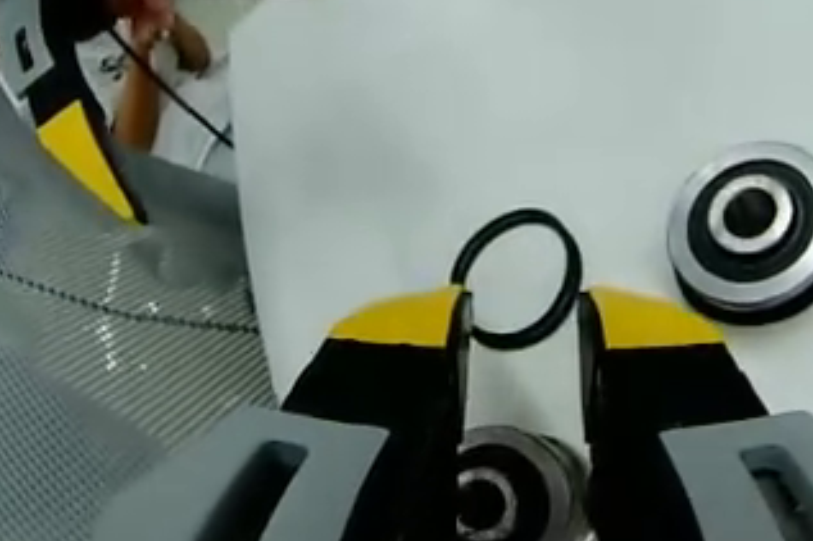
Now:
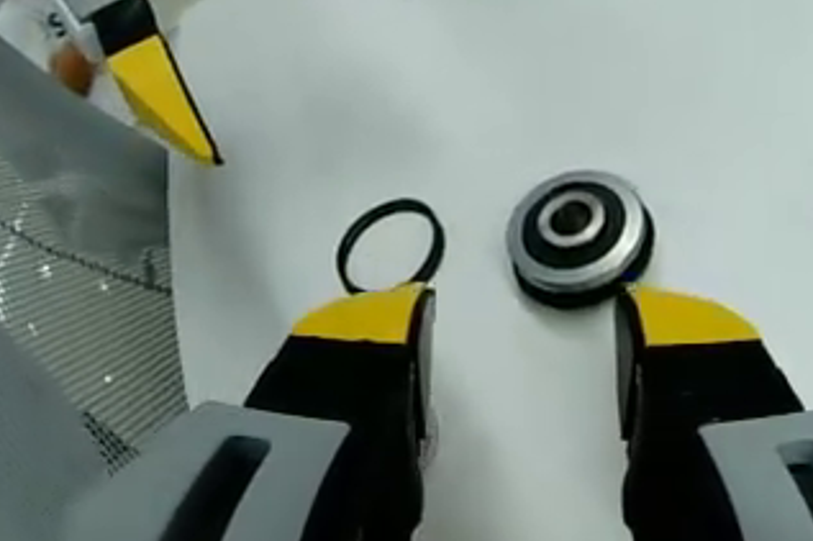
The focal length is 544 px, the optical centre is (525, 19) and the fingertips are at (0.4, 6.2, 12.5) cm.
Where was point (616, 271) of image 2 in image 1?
out of view
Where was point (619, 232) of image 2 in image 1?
out of view
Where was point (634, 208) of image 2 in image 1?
out of view
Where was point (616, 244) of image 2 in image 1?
[812, 242]
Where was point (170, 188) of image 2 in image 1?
[244, 228]
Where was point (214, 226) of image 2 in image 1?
[299, 263]
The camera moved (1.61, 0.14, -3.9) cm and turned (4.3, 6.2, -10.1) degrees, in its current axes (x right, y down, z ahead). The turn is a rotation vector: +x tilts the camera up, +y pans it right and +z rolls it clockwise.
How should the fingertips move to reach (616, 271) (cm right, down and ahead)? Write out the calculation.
Match in image 1: out of view, so can't triangulate
Estimated depth ≈ 13.6 cm
Right of the camera ≈ 2.5 cm
Down from the camera ≈ 6.9 cm
Offset = (right, down, depth) - fingertips = (2.5, 6.9, 13.6) - (0.4, 6.2, 12.5) = (2.1, 0.7, 1.1) cm
Between the fingers? maybe
